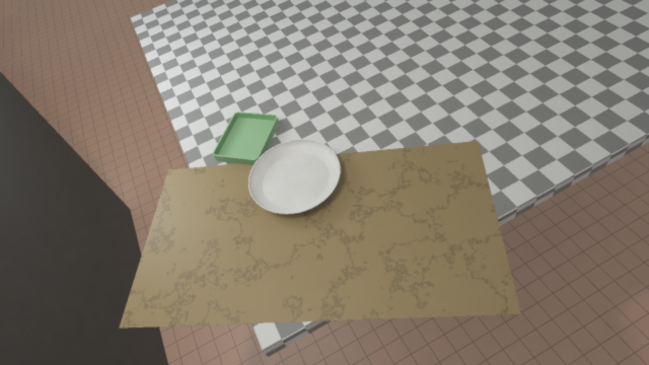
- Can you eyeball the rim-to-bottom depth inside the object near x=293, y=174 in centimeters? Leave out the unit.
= 1.4
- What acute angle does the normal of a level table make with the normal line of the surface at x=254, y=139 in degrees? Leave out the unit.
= 0
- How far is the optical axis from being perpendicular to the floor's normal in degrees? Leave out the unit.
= 51
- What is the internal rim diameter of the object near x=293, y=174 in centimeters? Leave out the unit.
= 15.2
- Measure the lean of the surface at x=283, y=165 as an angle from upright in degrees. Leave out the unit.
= 90
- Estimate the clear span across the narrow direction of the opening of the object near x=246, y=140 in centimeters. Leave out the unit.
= 8.6
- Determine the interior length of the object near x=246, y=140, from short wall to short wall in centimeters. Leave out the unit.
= 10.6
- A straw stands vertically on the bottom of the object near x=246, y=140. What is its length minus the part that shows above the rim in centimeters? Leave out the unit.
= 1.3
